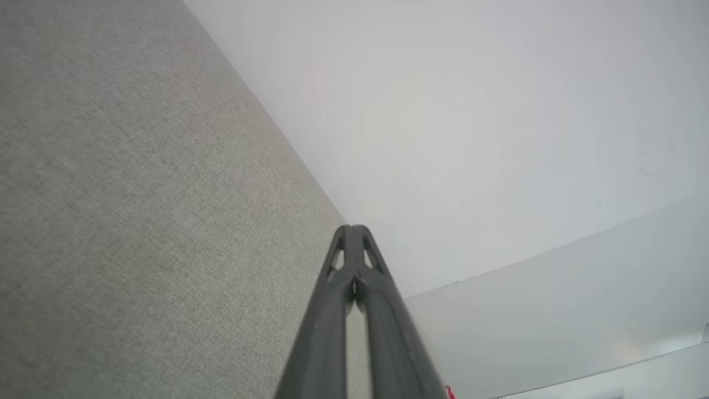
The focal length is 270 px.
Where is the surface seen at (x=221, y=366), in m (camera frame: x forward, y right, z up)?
(0.175, -0.087, -0.116)

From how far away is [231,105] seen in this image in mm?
315

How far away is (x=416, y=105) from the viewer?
521 mm

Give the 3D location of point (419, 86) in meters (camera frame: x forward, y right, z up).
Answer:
(0.499, 0.120, 0.192)

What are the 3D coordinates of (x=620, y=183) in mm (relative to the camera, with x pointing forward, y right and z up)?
(558, 571, 15)

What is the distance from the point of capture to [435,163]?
59.0 cm

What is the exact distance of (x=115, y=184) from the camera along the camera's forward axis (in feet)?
0.534

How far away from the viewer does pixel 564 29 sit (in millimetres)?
401

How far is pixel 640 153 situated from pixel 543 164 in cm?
18.2

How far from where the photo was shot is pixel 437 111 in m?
0.523

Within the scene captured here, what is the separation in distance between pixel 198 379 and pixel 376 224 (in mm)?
559

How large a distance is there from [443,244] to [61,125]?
2.400 feet

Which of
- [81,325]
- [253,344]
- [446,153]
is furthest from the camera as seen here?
[446,153]

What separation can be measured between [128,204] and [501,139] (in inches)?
22.98

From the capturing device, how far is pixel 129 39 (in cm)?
22.4

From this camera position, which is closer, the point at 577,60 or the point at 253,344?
the point at 253,344

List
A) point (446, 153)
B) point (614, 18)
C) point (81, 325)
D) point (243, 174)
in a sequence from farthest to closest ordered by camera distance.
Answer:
point (446, 153), point (614, 18), point (243, 174), point (81, 325)

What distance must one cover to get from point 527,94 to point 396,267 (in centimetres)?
53.2

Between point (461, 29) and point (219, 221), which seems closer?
point (219, 221)

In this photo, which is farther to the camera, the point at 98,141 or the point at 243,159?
the point at 243,159

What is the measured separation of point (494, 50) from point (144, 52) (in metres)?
0.475

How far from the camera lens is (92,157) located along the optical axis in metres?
0.158

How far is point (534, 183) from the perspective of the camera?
587mm
